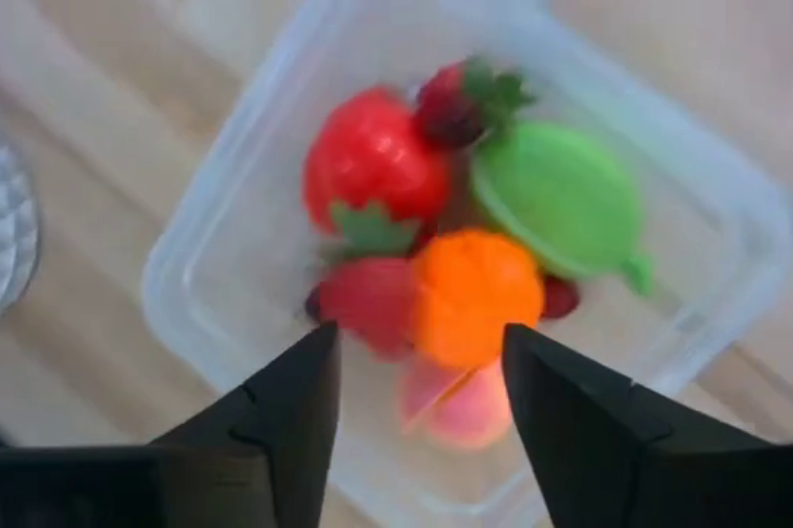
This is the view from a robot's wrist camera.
How much distance separates the camera from the orange at pixel 480,294? ~6.3 in
For a two-finger grasp, how wide is the orange at pixel 480,294? ~1.7 in
Width across the small strawberry at pixel 470,100, please. ~1.5 in
